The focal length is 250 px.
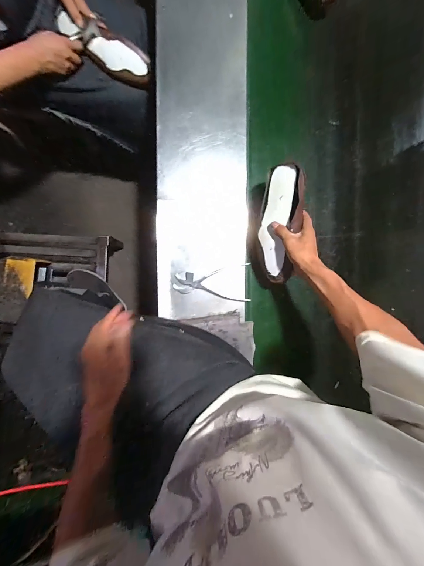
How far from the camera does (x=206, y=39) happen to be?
60.0 cm

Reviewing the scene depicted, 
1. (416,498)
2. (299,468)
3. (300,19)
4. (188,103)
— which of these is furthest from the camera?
(300,19)

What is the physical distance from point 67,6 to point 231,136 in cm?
57.6

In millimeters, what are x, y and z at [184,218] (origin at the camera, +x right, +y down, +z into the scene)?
(-67, -160, 604)

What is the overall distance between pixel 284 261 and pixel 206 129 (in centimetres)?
37.7

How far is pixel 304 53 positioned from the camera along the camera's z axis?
685 mm

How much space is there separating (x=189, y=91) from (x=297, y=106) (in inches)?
12.02

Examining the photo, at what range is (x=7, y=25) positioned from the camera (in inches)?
23.68

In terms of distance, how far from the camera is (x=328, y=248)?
676 mm

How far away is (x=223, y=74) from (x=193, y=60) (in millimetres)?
76

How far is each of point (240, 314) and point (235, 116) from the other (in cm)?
49.6

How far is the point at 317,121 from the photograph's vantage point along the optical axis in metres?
0.649

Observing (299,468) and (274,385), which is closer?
(299,468)

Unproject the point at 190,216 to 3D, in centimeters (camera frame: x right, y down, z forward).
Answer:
(-5.4, -16.4, 60.9)

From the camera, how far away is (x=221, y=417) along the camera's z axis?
0.367m

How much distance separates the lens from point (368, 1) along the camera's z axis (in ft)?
2.942

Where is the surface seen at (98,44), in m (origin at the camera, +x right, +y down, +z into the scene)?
(-0.317, -0.664, 0.684)

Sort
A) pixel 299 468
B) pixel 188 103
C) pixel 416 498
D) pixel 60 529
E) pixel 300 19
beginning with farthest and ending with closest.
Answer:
pixel 300 19 → pixel 188 103 → pixel 60 529 → pixel 299 468 → pixel 416 498

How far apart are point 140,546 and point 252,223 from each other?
0.653 meters

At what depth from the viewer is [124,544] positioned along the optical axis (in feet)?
1.154

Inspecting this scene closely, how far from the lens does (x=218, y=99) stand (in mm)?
607

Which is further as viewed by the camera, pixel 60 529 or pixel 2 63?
pixel 2 63

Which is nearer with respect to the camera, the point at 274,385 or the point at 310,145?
the point at 274,385
